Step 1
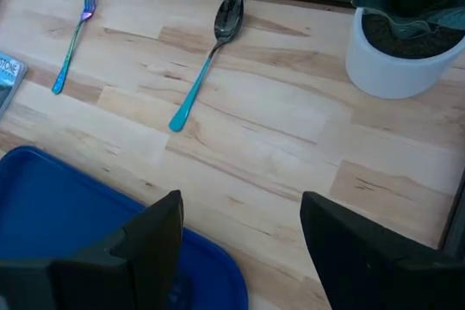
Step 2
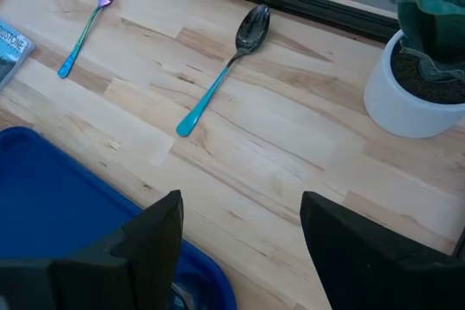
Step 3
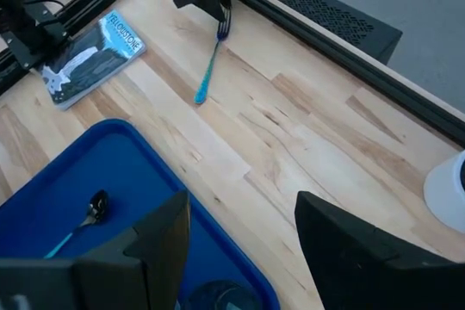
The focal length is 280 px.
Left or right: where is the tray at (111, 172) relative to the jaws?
It's left for the tray at (111, 172).

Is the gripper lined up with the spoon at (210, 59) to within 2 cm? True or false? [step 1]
False.

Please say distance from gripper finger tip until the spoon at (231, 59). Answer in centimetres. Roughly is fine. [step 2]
Around 32 cm to the spoon at (231, 59).

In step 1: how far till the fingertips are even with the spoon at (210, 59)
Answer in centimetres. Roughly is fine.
That'd be 32 cm.

